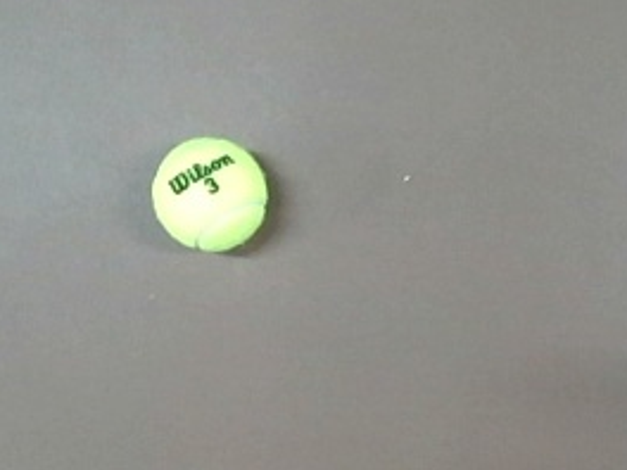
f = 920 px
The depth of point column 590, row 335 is 23.5 inches.
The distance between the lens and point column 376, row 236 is 23.9 inches.
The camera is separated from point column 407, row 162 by 23.9 inches.
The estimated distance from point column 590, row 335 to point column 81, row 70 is 14.7 inches.
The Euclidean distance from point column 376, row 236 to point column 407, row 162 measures 2.0 inches.
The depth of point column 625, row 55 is 23.6 inches.
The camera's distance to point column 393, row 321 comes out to 23.9 inches.
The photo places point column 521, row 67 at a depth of 23.7 inches.
